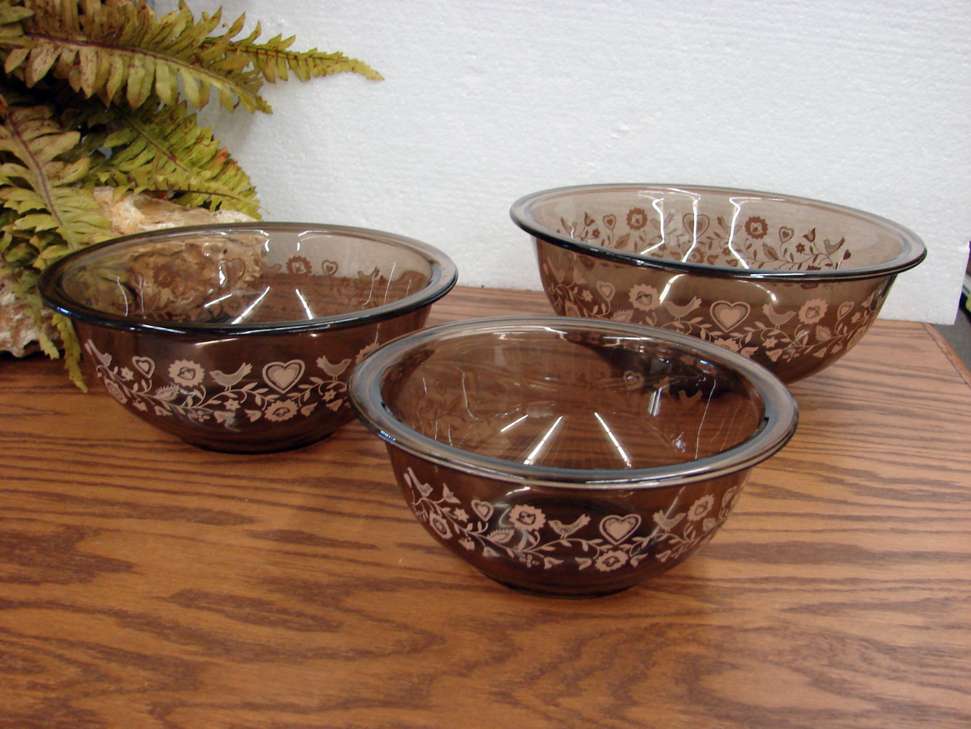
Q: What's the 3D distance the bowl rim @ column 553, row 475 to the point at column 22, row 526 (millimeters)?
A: 272 millimeters
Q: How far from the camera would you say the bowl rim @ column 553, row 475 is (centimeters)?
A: 42.5 centimeters
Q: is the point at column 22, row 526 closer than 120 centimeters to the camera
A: yes
